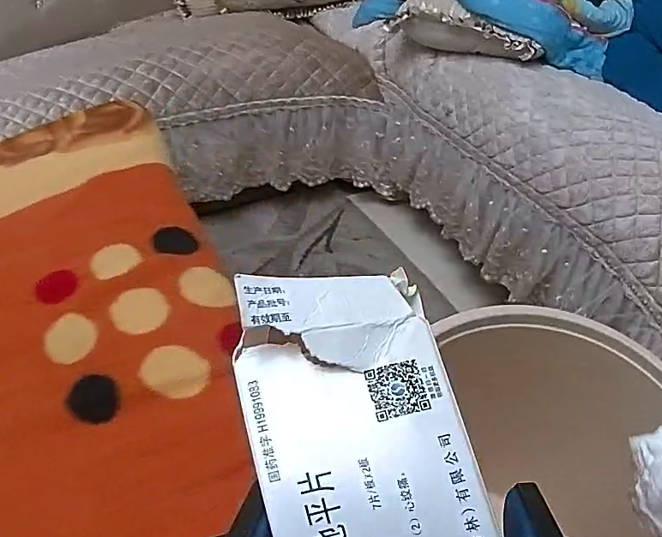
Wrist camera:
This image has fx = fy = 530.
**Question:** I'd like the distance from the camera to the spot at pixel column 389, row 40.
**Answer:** 1129 mm.

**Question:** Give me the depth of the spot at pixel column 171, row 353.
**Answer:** 245 mm.

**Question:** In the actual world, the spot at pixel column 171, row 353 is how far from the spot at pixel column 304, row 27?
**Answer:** 1086 mm.

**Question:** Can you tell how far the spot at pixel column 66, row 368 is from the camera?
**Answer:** 239 mm.

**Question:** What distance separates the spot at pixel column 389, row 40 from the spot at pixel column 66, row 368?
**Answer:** 1088 mm.

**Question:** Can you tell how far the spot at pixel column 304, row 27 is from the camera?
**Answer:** 1147 mm.

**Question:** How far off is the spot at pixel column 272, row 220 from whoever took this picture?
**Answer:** 1179 mm.

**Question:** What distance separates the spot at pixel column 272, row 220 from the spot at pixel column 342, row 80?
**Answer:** 346 mm.

